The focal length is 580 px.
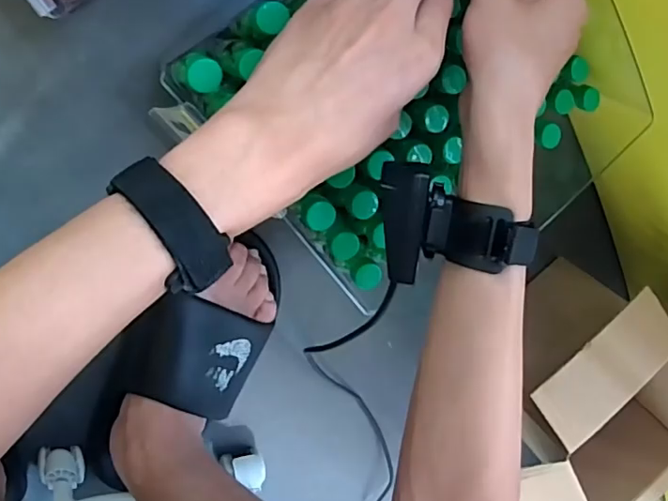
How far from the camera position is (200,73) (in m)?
0.323

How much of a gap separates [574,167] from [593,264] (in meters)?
0.264

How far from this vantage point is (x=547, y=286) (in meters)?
0.636

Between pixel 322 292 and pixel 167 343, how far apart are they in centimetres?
16.0

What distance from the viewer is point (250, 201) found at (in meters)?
0.255

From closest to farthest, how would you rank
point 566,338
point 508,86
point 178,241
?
1. point 178,241
2. point 508,86
3. point 566,338

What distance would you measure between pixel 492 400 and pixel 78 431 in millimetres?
400

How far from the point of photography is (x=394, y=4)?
0.909 feet

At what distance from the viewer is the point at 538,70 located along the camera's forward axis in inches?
11.47

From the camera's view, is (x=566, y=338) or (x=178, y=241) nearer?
(x=178, y=241)

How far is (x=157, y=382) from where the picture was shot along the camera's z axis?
1.440ft

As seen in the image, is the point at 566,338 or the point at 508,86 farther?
the point at 566,338

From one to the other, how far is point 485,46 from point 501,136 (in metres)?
0.050

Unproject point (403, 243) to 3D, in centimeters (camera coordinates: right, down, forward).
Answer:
(4.1, -0.5, 34.3)

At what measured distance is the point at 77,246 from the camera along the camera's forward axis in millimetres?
220

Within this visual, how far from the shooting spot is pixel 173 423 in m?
0.404

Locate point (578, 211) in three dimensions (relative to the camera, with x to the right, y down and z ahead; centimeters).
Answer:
(29.1, -5.1, 64.5)

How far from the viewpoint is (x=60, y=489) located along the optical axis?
1.452 feet

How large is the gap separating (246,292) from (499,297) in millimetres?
229

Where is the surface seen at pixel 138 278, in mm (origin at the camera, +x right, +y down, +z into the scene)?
(-81, 11, 230)

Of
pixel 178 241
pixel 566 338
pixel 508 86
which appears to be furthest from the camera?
pixel 566 338

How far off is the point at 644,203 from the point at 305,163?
1.363 feet
